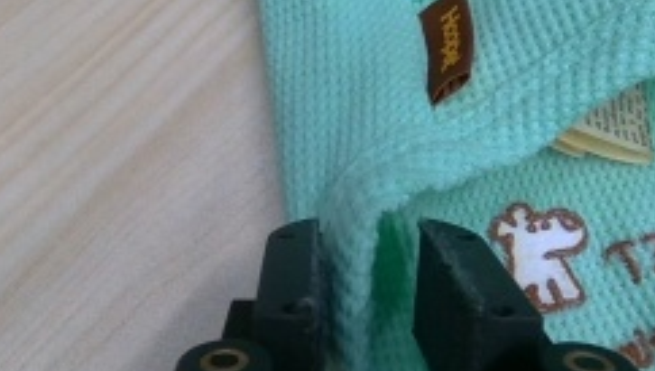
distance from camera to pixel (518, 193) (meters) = 0.103
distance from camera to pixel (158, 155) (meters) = 0.133
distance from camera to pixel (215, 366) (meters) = 0.068
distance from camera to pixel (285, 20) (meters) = 0.129
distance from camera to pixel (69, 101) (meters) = 0.138
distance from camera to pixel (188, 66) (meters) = 0.143
